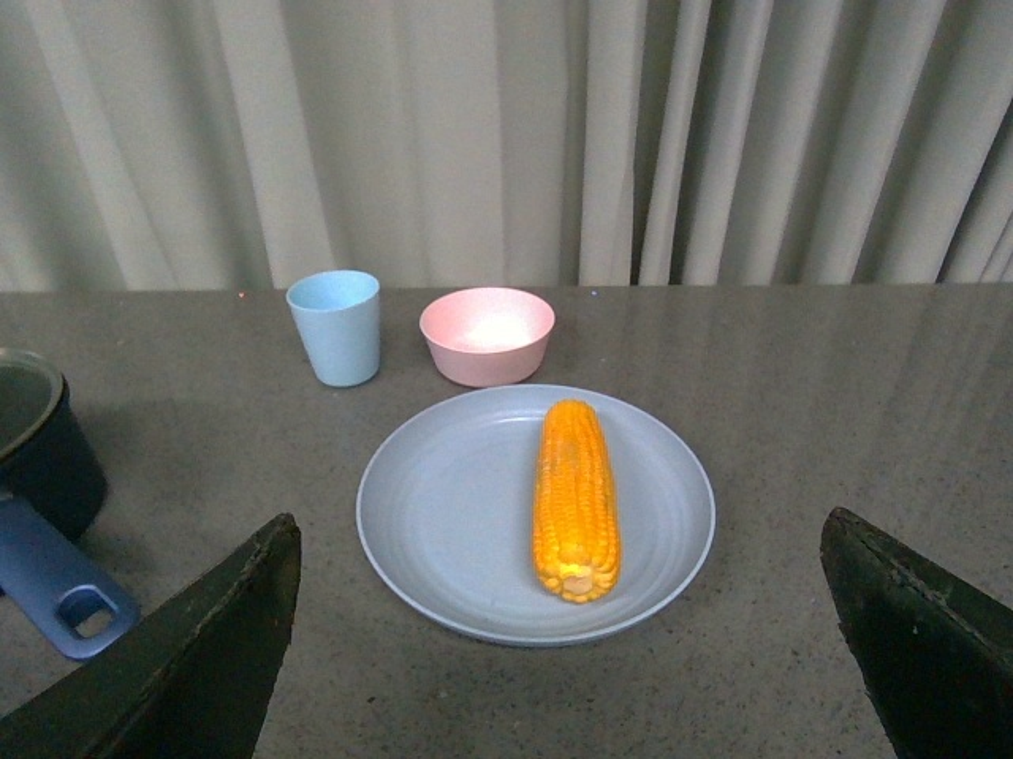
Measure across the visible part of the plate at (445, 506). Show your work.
Physical size: about 21.8 cm
Opposite edges: (356, 515), (717, 515)
Apparent size = 717 - 356 = 361 px
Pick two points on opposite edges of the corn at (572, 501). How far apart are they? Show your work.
Physical size: about 4.7 cm
Opposite edges: (534, 501), (614, 501)
Apparent size = 614 - 534 = 80 px
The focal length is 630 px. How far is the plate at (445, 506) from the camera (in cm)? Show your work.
Distance = focal length * physical size / apparent size = 630 * 21.8 / 361 = 38.0 cm
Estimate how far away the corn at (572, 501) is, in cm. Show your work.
Distance = focal length * physical size / apparent size = 630 * 4.7 / 80 = 37.0 cm
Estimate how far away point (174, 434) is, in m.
0.498
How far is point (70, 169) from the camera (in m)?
0.665
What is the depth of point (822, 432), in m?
0.491
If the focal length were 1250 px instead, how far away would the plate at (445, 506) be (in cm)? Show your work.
Distance = focal length * physical size / apparent size = 1250 * 21.8 / 361 = 75.5 cm
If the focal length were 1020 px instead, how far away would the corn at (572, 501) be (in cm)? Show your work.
Distance = focal length * physical size / apparent size = 1020 * 4.7 / 80 = 59.9 cm
